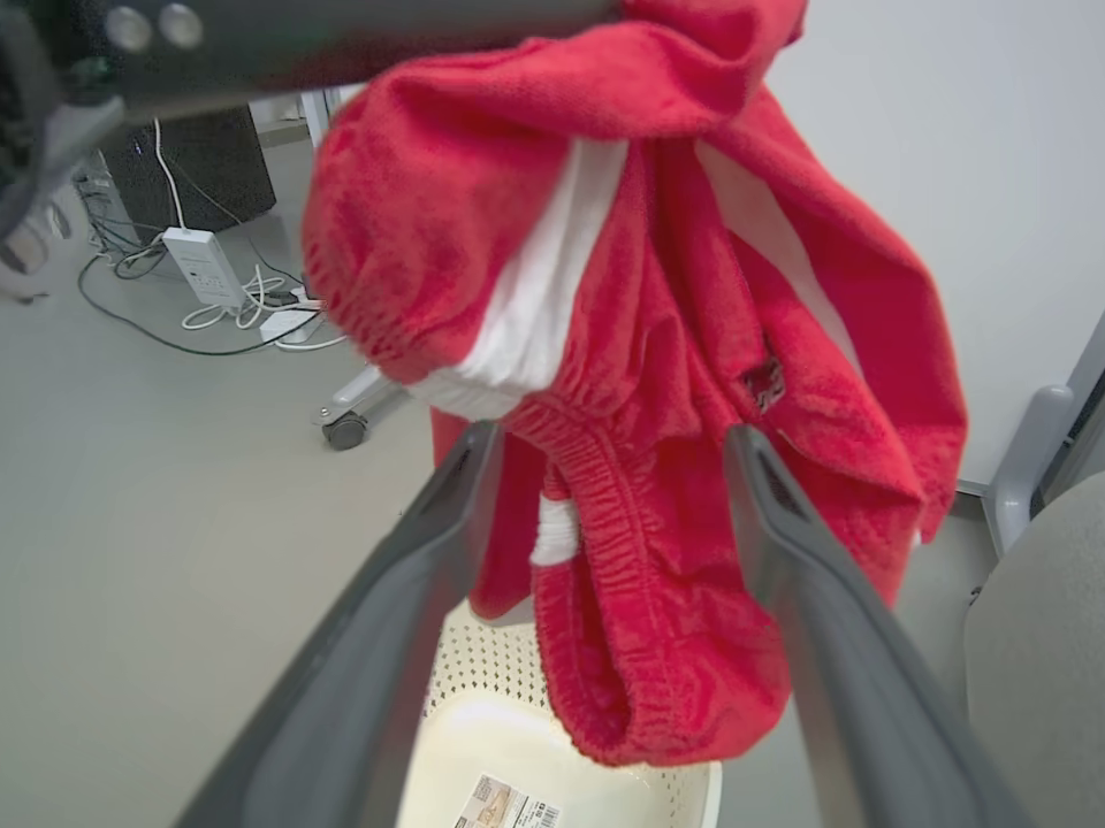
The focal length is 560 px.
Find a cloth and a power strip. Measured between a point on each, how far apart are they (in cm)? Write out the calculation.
Cloth: pixel (600, 262), depth ≈ 10.1 cm
Power strip: pixel (195, 248), depth ≈ 108.7 cm
Offset in the image plane ≈ 88.0 cm
Depth offset = 108.7 - 10.1 = 98.6 cm
Total distance = √(offset in the image plane² + depth offset²) = √(88.0² + 98.6²) = 132.2 cm
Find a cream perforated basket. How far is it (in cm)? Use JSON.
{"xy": [492, 734], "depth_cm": 52.7}
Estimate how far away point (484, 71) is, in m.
0.07
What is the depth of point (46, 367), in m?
1.09
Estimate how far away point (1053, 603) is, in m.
0.37
